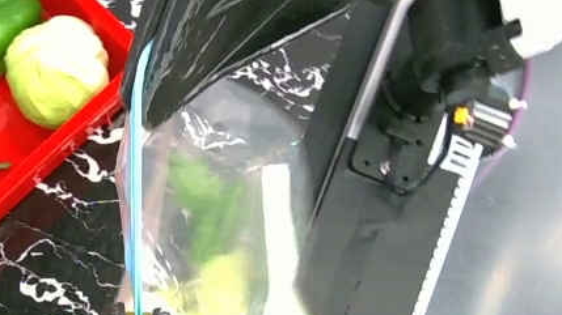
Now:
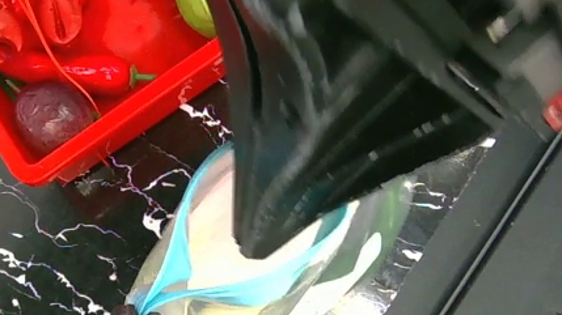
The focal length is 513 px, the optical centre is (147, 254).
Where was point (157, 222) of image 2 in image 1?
[33, 287]
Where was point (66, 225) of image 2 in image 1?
out of view
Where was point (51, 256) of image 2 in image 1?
out of view
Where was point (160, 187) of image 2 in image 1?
[30, 257]
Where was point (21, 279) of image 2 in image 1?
out of view
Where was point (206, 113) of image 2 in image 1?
[59, 188]
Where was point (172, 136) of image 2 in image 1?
[33, 212]
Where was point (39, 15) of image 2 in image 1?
out of view
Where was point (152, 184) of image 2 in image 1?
[23, 256]
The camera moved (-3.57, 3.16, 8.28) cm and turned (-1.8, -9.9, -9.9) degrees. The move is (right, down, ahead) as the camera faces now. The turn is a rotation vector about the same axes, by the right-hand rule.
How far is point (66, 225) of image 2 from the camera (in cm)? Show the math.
Match in image 1: out of view, so can't triangulate
Depth ≈ 44.7 cm
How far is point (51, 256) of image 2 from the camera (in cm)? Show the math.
Match in image 1: out of view, so can't triangulate
Depth ≈ 44.6 cm
